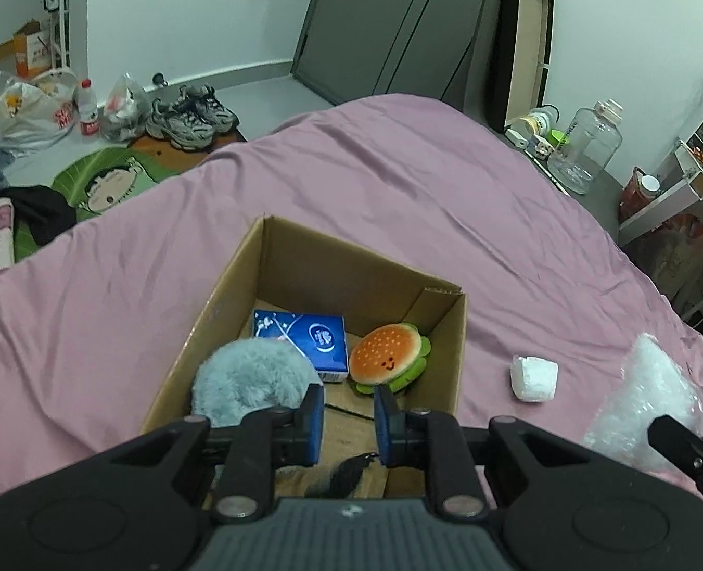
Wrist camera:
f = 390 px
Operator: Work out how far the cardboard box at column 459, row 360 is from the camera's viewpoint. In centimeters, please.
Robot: 22.4 centimeters.
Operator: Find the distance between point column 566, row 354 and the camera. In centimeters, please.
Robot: Close to 37.5 centimeters.
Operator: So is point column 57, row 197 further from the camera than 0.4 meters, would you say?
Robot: Yes
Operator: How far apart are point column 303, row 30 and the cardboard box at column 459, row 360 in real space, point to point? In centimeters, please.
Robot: I'd say 163.7 centimeters.
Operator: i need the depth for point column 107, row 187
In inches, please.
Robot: 34.7 inches, roughly.
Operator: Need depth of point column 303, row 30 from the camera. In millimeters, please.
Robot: Close to 1382 millimeters.
